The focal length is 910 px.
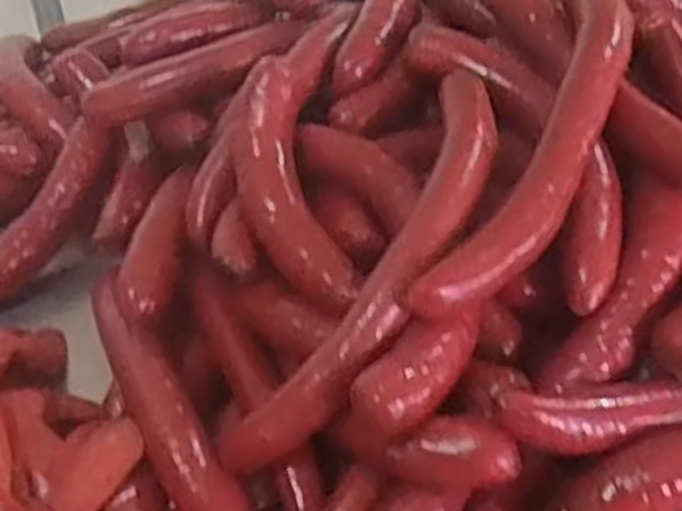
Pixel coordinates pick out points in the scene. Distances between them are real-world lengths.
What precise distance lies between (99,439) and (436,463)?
20.9cm

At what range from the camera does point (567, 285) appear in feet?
1.790

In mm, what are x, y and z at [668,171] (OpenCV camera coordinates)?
(210, -54, 575)

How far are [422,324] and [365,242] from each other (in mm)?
121

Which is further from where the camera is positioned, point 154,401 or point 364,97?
point 364,97

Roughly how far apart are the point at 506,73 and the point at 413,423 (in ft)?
0.866

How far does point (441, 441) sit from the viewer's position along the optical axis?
1.611 feet

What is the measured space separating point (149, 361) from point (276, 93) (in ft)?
0.643

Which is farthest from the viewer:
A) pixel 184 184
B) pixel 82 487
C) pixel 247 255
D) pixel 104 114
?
pixel 104 114

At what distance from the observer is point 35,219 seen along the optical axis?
0.727 m

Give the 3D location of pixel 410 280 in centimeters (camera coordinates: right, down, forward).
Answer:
(4.0, 1.4, 51.7)

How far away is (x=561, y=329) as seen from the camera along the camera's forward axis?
54.1 cm

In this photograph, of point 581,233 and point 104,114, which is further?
point 104,114

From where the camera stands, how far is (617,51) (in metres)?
0.576

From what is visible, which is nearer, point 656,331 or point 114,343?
point 656,331

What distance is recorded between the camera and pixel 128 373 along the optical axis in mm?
588

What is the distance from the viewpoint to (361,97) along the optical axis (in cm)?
65.4

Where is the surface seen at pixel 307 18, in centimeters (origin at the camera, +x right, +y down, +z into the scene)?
(-2.6, -18.4, 71.2)

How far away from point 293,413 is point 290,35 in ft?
1.062

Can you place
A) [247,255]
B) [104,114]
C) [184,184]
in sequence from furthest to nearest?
1. [104,114]
2. [184,184]
3. [247,255]

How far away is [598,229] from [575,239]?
15 millimetres

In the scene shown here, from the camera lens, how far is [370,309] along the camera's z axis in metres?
0.511

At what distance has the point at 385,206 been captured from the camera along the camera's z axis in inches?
23.66
